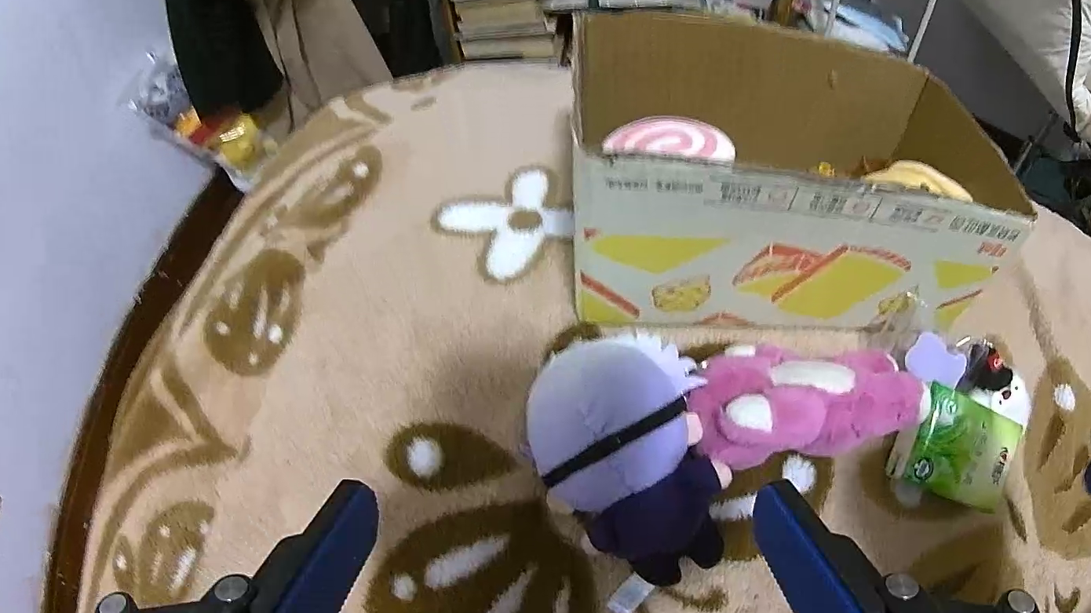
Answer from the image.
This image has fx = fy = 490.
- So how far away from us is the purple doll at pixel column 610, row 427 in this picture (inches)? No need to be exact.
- 7 inches
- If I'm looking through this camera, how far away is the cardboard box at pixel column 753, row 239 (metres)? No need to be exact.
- 0.19 metres
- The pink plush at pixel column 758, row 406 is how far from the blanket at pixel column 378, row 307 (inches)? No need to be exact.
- 8 inches
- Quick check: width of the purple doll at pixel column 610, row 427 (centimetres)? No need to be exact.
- 6 centimetres
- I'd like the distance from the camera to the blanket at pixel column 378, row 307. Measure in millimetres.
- 267 millimetres
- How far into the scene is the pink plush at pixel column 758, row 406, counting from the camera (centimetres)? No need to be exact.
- 18 centimetres
